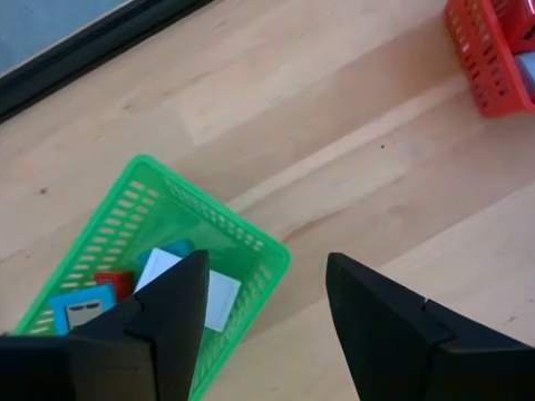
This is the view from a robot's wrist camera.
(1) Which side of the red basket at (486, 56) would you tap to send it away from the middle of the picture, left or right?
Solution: left
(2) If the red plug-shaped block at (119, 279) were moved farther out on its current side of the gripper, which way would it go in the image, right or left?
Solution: left
